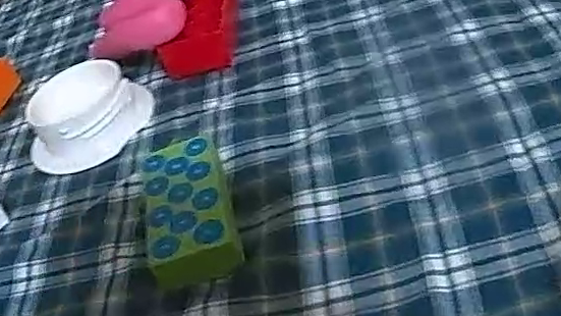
<question>Does the green dotted block at [194, 242] measure less than 0.5 inches in width? Reply YES or NO.</question>
<answer>NO</answer>
<question>hey, quick one: which side does the green dotted block at [194, 242] need to scoot toward to be centred horizontally in the picture?</question>
<answer>right</answer>
